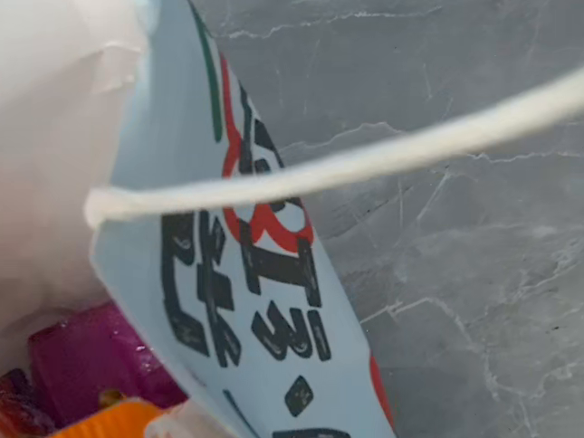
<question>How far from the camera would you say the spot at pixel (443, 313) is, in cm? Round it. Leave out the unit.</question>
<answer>32</answer>
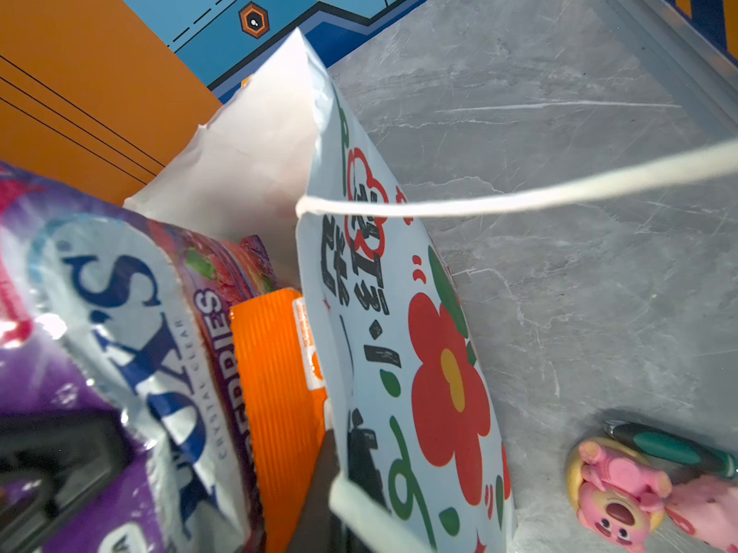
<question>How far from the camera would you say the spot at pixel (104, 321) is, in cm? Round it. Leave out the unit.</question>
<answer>7</answer>
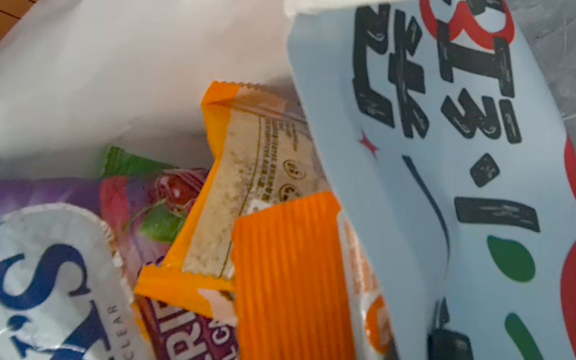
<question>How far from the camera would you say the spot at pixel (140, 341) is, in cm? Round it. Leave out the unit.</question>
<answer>15</answer>
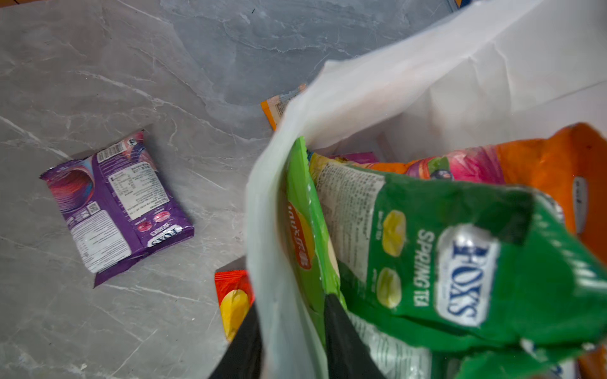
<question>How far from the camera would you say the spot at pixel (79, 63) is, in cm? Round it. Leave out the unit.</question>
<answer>32</answer>
